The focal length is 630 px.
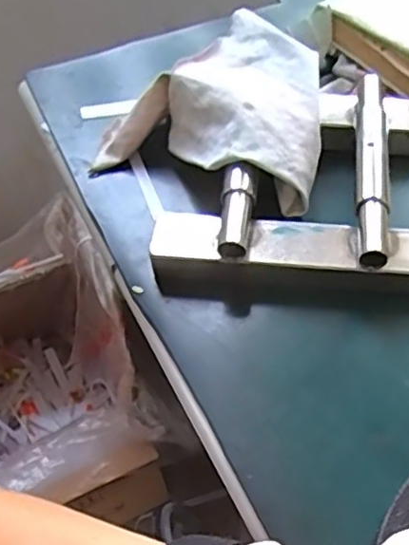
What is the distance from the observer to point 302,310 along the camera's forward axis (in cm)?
43.1

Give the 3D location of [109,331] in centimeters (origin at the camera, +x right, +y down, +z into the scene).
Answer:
(-11.9, 7.8, 81.9)

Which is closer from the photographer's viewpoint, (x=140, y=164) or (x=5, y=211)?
(x=140, y=164)

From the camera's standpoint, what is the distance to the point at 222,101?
47.1cm

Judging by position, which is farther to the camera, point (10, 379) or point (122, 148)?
point (10, 379)

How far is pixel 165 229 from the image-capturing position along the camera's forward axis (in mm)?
444

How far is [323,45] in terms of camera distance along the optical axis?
0.57 meters

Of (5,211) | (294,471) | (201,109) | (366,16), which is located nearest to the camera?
(294,471)

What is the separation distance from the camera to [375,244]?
0.41m

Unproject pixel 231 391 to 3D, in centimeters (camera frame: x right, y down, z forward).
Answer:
(1.7, 7.5, 39.3)

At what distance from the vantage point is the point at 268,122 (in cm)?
46.0

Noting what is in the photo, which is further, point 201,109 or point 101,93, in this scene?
point 101,93

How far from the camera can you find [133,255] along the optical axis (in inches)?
18.28

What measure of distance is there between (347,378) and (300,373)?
0.03 meters

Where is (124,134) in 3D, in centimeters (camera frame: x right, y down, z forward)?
(-6.0, -10.4, 51.8)

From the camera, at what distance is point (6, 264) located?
36.00 inches

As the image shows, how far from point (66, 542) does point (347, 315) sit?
25.1 cm

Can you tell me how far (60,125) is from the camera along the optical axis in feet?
1.81

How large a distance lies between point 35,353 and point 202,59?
0.72 meters

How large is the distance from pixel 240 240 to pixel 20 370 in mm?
700

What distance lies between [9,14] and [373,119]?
0.75 metres

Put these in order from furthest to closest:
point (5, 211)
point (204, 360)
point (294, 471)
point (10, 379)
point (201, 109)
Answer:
point (5, 211) → point (10, 379) → point (201, 109) → point (204, 360) → point (294, 471)

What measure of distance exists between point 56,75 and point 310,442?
15.57 inches
